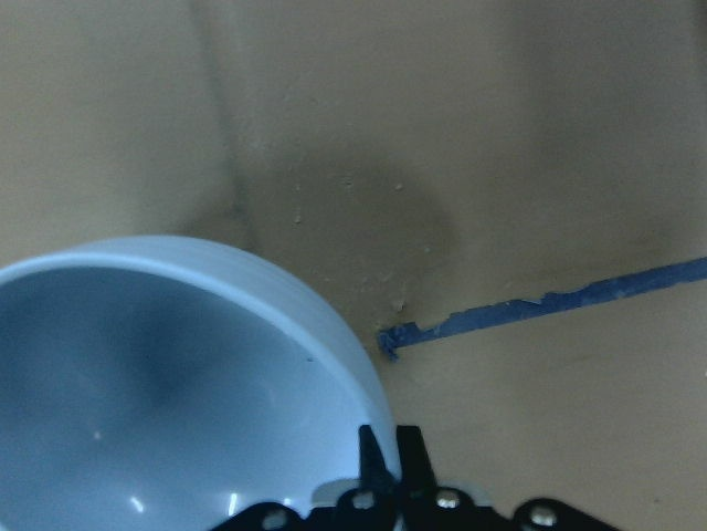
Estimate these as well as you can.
Under 17 in from the camera, the spot at column 496, row 264? Yes.
Under 7.3 in from the camera, the spot at column 465, row 358? No.
Under 20 in from the camera, the spot at column 618, row 373? Yes.
Under 20 in from the camera, the spot at column 458, row 146? Yes.
Under 20 in from the camera, the spot at column 363, row 34? Yes.
Under 10 in from the camera, the spot at column 17, row 368? Yes.
What's the range from the camera to the spot at column 675, row 413 in inches? ~9.4 in.
